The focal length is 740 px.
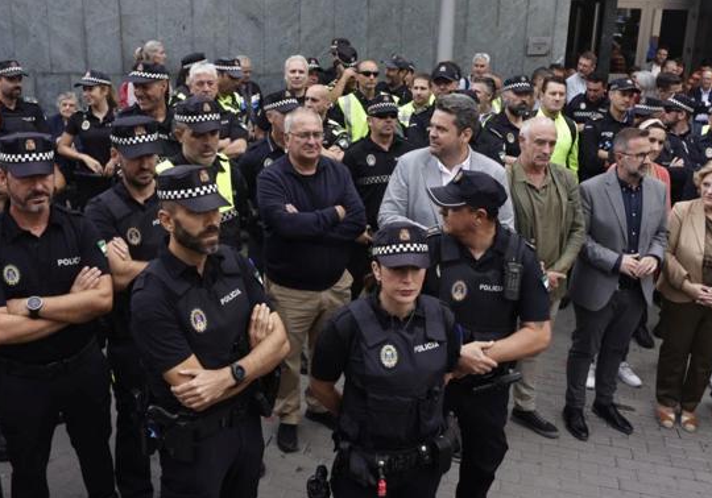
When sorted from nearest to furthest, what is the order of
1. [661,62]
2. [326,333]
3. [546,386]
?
1. [326,333]
2. [546,386]
3. [661,62]

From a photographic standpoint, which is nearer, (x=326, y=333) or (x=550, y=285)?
(x=326, y=333)

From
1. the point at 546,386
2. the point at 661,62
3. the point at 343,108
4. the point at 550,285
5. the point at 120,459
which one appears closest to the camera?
the point at 120,459

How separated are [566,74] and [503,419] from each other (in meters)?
8.31

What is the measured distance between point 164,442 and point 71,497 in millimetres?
1961

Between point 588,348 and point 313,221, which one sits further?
point 588,348

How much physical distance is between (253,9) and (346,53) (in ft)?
6.08

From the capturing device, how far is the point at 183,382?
3.03 meters

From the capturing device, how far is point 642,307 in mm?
5845

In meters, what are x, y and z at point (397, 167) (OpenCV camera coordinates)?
(0.28, -0.58, 5.30)

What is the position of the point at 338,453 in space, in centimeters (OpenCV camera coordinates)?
(-9, 90, 333)

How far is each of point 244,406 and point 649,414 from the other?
3.99 meters

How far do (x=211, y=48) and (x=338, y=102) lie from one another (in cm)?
402

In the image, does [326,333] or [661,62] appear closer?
[326,333]

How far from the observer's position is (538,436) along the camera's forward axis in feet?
18.8

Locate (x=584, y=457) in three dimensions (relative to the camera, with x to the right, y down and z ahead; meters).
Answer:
(1.62, 1.48, 5.51)

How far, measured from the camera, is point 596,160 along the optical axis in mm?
8226

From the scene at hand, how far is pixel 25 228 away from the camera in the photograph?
361 centimetres

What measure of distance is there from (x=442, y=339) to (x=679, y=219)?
3.26 m

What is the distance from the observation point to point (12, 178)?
3501mm

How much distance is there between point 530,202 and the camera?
5.50 meters

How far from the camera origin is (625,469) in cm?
539

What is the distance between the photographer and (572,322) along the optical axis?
789 centimetres
